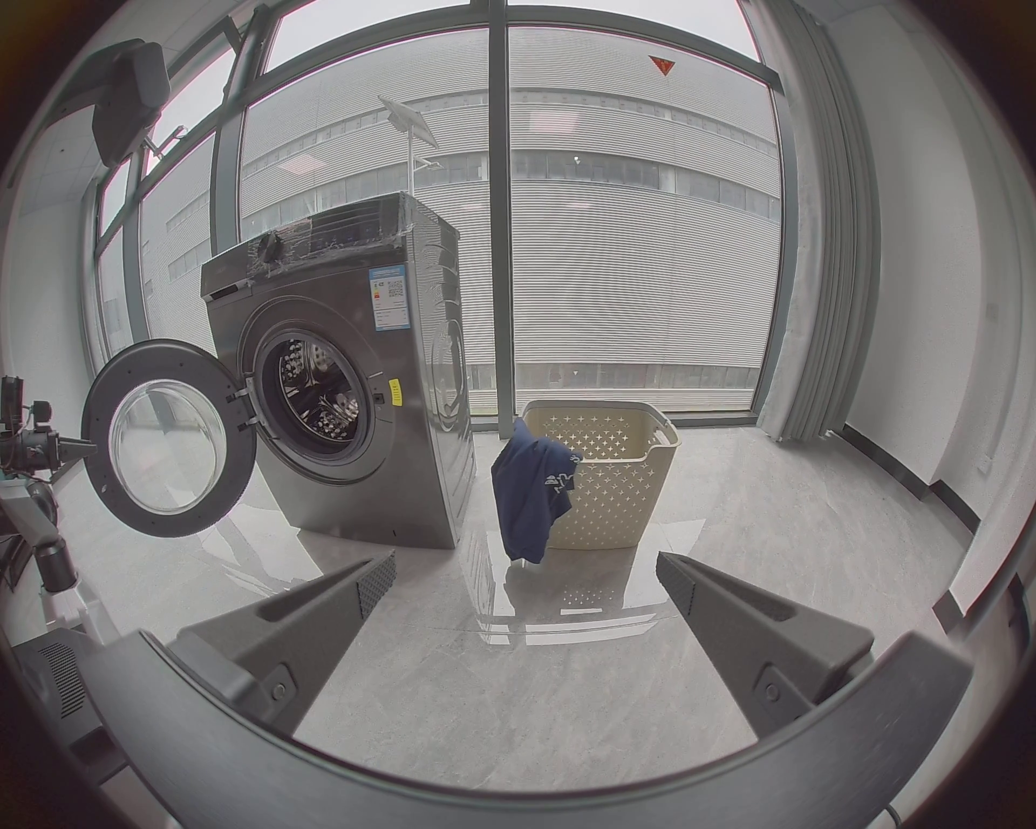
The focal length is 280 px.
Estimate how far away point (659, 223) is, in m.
1.006
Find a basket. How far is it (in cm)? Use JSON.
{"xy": [617, 474], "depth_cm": 59.7}
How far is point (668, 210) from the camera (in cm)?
97.7
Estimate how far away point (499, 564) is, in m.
0.687
